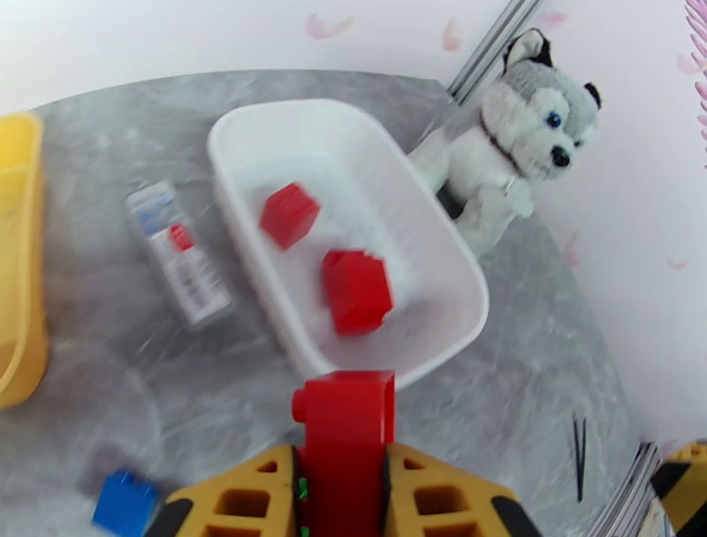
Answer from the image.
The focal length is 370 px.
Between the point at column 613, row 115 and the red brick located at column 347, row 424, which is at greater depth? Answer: the point at column 613, row 115
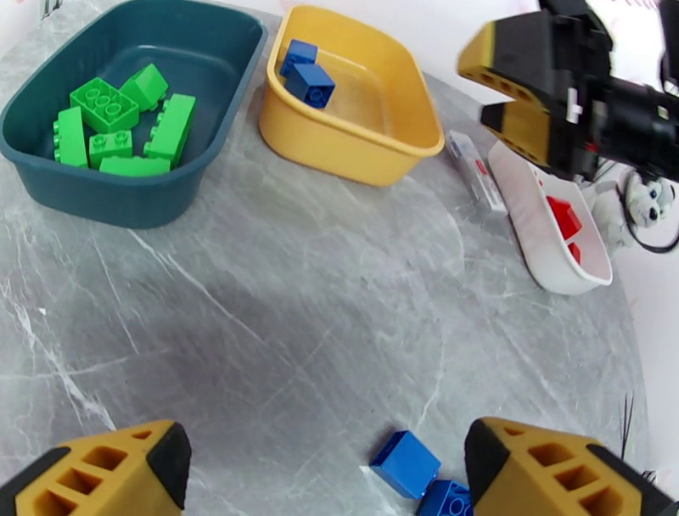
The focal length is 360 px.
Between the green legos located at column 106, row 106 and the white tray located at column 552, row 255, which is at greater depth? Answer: the white tray
